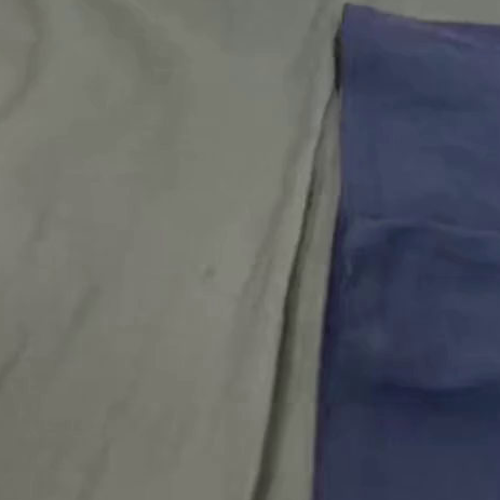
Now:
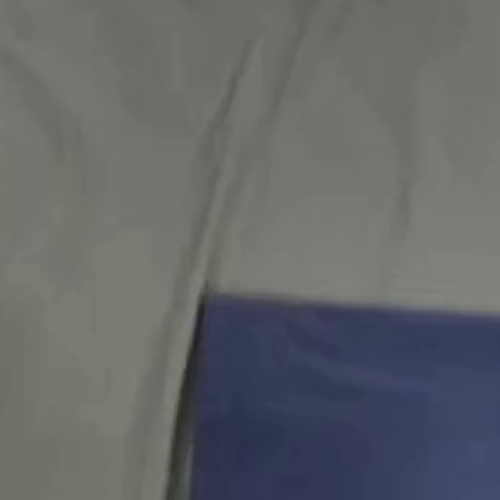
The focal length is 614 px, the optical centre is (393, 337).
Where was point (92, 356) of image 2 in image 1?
[192, 258]
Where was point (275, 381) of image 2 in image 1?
[385, 279]
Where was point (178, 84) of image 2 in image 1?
[266, 9]
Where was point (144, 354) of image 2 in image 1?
[247, 254]
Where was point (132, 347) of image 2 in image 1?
[234, 247]
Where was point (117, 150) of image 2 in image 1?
[208, 69]
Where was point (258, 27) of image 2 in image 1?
out of view
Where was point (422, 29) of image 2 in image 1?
out of view
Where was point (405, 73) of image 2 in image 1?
out of view
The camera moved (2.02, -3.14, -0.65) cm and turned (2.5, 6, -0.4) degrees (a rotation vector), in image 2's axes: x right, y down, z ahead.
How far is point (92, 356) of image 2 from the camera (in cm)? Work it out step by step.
Same point in image 1: (192, 258)
Lens distortion: too large to triangulate
Depth ≈ 24.4 cm
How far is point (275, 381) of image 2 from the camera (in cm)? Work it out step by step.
Same point in image 1: (385, 279)
Lens distortion: small
Without the rotation = (385, 279) rotated by (-2.5, -6, 0.4) degrees = (321, 305)
Parallax in y = 305 - 381 = -76 px
Pixels from centre = 305 - 337 = -32 px
Depth = (focal length · move down - pixels from centre · move ahead) / parallax = (614 · (-3.14) - (-32) · (-0.65)) / (-76) = (-1927.96 - 20.8) / (-76) = -1948.76 / (-76) = 25.6 cm
